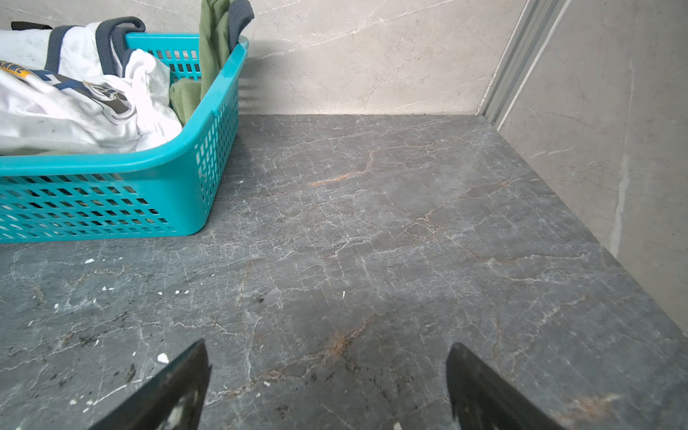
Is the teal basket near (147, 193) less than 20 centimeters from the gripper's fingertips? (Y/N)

Y

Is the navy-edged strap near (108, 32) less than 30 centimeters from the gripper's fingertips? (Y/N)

N

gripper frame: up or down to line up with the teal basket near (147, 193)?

up

